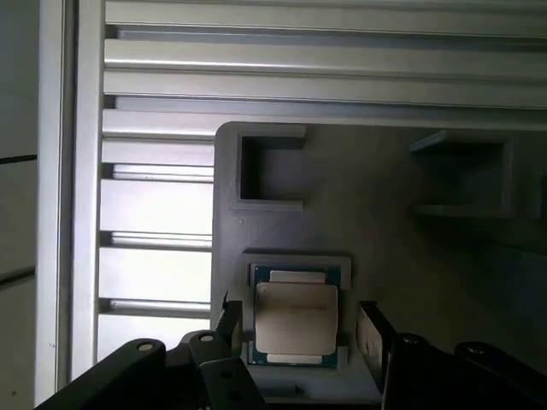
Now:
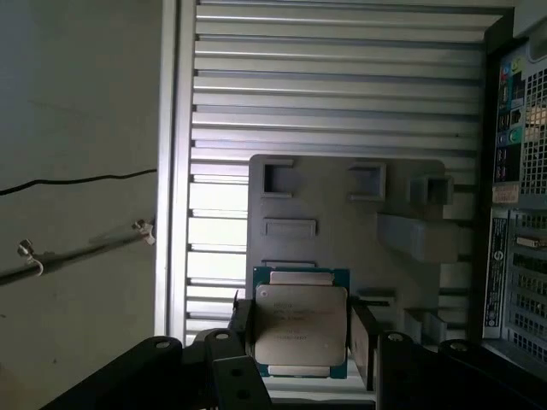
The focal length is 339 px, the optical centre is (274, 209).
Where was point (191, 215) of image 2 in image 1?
[106, 241]
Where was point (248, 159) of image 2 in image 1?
[212, 133]
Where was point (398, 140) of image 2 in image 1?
[505, 92]
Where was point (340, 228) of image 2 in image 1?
[395, 265]
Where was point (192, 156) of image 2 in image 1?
[105, 128]
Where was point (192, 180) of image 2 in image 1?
[107, 173]
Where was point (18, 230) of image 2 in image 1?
out of view
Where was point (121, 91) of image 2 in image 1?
hidden
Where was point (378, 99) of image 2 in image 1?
[465, 12]
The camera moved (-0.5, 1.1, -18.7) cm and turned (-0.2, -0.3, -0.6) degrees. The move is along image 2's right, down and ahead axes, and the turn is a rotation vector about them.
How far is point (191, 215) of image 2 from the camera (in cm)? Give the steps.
Same point in image 1: (106, 241)
Lens distortion: small
Corrected for the turn = (106, 241) rotated by (0.2, 0.3, 0.6) degrees = (108, 238)
Parallax in x = 108 - 191 = -83 px
Pixels from centre = 108 - 274 = -166 px
Depth = (focal length · move right - pixels from centre · move ahead) / parallax = (339 · (-0.5) - (-166) · (-18.7)) / (-83) = (-169.5 - 3104.2) / (-83) = -3273.7 / (-83) = 39.4 cm
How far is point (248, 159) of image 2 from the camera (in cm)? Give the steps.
Same point in image 1: (212, 133)
Lens distortion: small
Corrected for the turn = (212, 133) rotated by (0.2, 0.3, 0.6) degrees = (215, 131)
Parallax in x = 215 - 248 = -33 px
Pixels from centre = 215 - 274 = -59 px
Depth = (focal length · move right - pixels from centre · move ahead) / parallax = (339 · (-0.5) - (-59) · (-18.7)) / (-33) = (-169.5 - 1103.3) / (-33) = -1272.8 / (-33) = 38.6 cm
